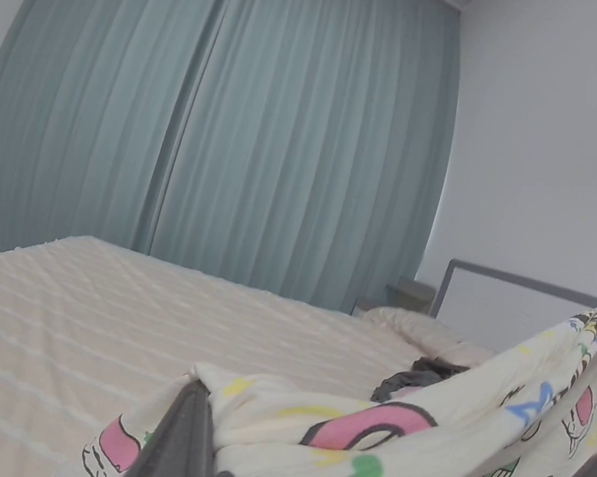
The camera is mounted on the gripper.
[request] Distance of the spot at (30, 288) from the lens?
1. 0.23 meters
2. 0.06 meters
3. 0.46 meters
4. 0.12 meters
[reply] 3
[request] Depth to the spot at (253, 78), please.
1. 5.15 meters
2. 1.52 meters
3. 2.80 meters
4. 0.83 meters
[reply] 2
[request] Is the spot at (380, 289) farther from the camera than the spot at (229, 241), or is it the other way around?
1. the spot at (380, 289)
2. the spot at (229, 241)
[reply] 1
